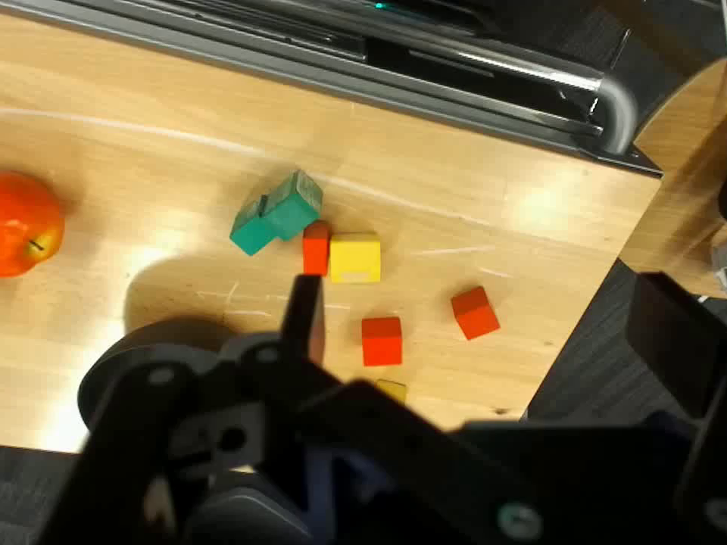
distance from camera to the red block at <381, 328>? [centimetres] Number only.
51.5
How wide do my fingers need to spread to hold the red block at <381, 328>? [centimetres] Number only.
3.5
How wide does the green block at <293, 207> measure? [centimetres] Number only.
4.8
how wide would u say the yellow block at <354, 247> is
[centimetres] Number only.
4.1
How far is the yellow block at <354, 247> from where the picture was taken? [centimetres] Number only.
44.3
